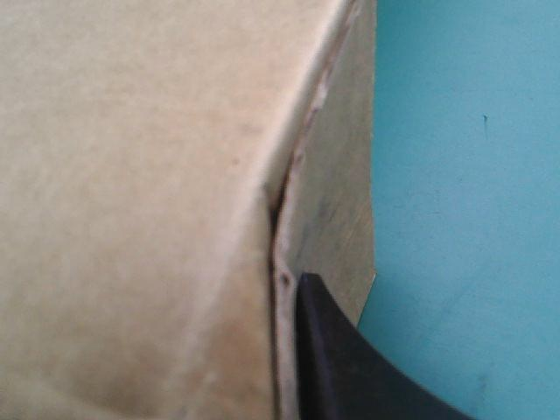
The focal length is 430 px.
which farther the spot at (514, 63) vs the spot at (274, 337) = spot at (514, 63)
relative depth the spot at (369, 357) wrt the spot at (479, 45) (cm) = -18.5
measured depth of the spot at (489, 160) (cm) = 23.5
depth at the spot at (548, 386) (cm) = 19.1
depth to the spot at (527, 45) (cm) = 25.4
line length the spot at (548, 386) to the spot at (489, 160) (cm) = 11.2
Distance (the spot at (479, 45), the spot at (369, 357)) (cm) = 24.3
